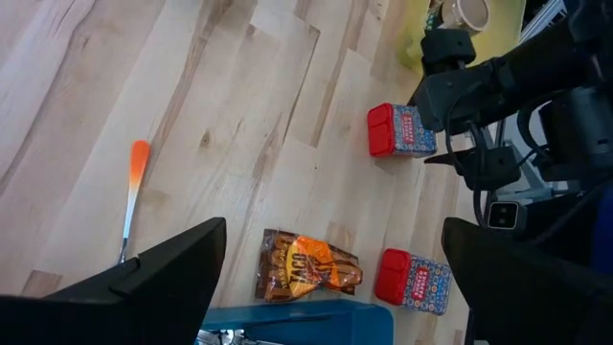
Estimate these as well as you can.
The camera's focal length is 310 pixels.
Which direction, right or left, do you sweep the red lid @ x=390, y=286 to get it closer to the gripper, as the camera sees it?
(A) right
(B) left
B
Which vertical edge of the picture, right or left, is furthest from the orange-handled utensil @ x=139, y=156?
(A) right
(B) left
A
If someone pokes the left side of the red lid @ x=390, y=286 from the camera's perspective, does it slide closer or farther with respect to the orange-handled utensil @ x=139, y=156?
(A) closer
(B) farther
B
